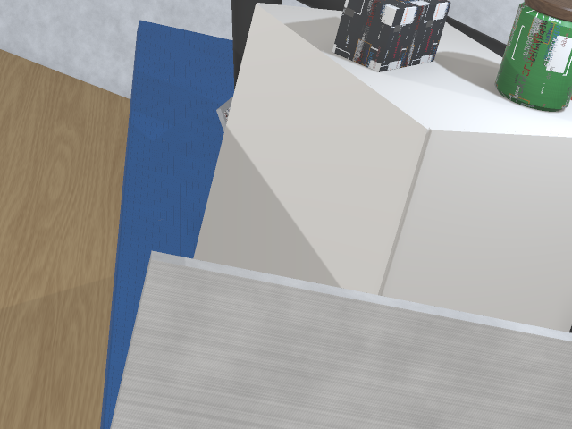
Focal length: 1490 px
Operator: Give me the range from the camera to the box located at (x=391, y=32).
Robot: 1.69 metres
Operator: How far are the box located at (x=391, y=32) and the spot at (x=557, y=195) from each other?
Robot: 0.26 metres
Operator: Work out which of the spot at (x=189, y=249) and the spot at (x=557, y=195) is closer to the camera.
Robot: The spot at (x=557, y=195)
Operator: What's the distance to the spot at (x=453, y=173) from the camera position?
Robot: 1.59 metres
